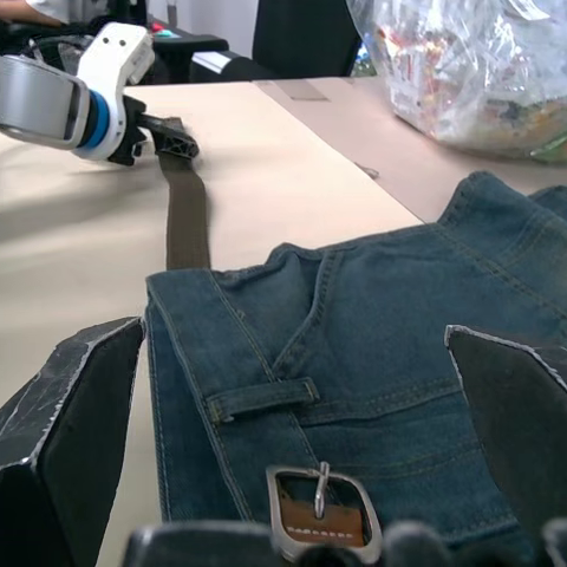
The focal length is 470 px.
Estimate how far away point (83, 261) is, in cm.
32.5
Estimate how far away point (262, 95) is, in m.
0.66
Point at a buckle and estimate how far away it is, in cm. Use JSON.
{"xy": [304, 526], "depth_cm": 16.4}
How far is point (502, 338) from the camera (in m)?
0.09
